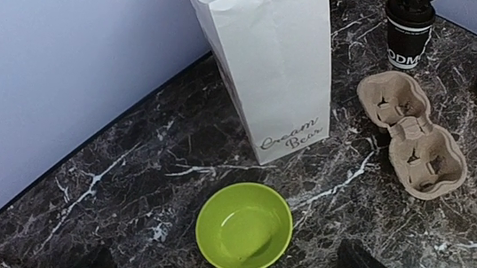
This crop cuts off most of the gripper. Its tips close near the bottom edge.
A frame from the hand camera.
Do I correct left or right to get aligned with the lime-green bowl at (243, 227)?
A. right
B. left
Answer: A.
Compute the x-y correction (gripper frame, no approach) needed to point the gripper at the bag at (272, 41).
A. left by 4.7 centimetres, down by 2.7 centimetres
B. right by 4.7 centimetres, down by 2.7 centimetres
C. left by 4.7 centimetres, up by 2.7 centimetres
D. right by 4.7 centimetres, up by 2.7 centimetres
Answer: D.
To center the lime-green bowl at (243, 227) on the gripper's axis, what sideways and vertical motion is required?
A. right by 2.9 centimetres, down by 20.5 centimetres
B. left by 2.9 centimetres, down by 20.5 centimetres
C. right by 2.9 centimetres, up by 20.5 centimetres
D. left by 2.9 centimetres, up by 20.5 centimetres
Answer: A.
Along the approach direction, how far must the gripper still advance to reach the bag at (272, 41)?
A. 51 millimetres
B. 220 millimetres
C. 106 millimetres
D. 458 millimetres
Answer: B.
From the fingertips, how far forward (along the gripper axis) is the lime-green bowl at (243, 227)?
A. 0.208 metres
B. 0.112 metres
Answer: A.
